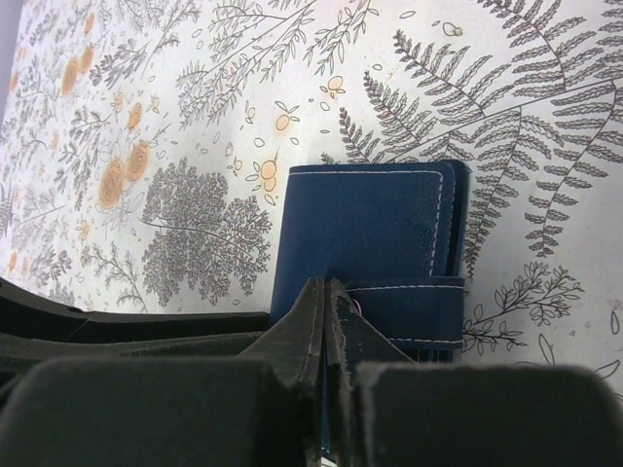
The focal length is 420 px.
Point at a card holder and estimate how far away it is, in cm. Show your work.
Location: (372, 233)
Edges: (279, 248), (462, 256)
Apparent size = sqrt((462 - 279)**2 + (256 - 248)**2) = 183 px
Actual size ~ 7.0 cm
Distance = focal length * actual size / apparent size = 420 * 7.0 / 183 = 16.1 cm
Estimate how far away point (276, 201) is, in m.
0.202
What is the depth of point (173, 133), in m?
0.270
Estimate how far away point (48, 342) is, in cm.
13.0
